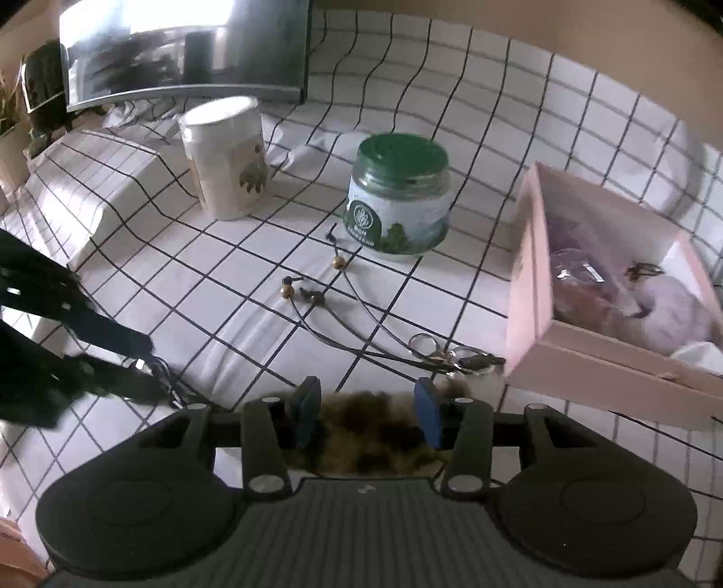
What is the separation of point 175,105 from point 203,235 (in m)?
0.363

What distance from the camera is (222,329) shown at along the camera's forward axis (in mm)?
221

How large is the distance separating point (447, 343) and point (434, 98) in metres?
0.257

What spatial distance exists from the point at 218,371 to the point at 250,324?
4.2 cm

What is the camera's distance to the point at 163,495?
4.6 cm

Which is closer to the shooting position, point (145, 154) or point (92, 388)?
point (92, 388)

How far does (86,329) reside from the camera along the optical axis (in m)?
0.136

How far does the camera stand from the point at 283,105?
1.197 feet

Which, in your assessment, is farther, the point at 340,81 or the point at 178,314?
the point at 340,81

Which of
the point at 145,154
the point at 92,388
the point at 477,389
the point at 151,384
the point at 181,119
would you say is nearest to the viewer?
the point at 92,388

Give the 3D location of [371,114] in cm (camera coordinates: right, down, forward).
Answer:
(0.4, -21.3, 32.8)

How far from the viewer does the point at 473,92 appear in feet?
0.981

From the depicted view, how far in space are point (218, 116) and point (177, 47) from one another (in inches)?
8.45

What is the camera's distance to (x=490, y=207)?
0.318 m

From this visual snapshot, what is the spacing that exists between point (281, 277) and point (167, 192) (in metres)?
0.194

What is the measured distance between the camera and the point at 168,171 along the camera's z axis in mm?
306

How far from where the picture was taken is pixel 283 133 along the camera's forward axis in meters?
0.353

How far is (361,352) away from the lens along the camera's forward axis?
21.7 centimetres

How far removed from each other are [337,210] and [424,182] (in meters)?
0.118

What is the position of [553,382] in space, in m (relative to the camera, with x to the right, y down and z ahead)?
(0.117, 0.047, 0.186)

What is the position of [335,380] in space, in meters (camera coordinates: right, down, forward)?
(-0.020, 0.044, 0.203)

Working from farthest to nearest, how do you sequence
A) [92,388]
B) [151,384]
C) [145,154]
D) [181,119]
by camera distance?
[145,154]
[181,119]
[151,384]
[92,388]
